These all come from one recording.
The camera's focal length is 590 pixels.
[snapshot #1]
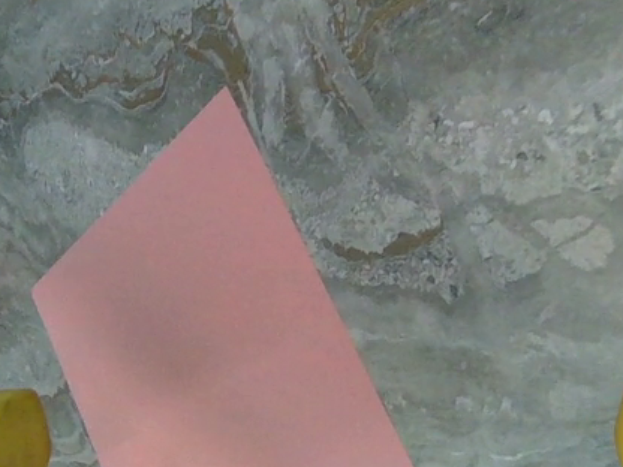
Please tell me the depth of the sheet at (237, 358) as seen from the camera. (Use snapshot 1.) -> About 213 millimeters.
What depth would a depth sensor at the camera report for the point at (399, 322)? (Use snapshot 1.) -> The depth is 163 millimeters.
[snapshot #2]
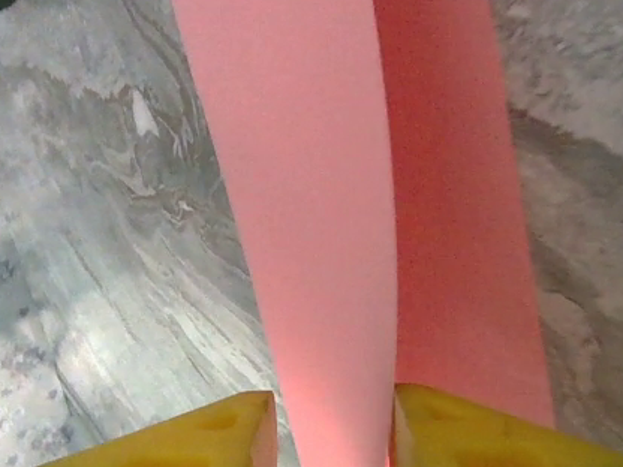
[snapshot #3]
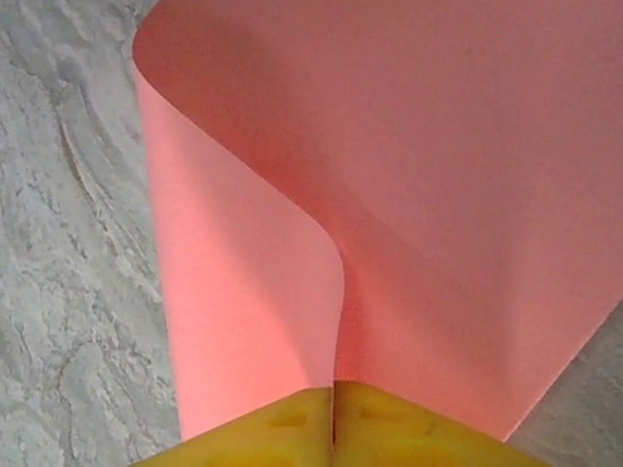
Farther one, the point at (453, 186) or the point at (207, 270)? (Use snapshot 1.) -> The point at (207, 270), I'd say.
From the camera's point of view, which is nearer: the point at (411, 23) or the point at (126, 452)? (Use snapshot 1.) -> The point at (411, 23) sits closer.
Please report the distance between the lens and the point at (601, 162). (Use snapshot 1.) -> It's about 119 millimeters away.
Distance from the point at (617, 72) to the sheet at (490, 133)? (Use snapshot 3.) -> 18 millimeters
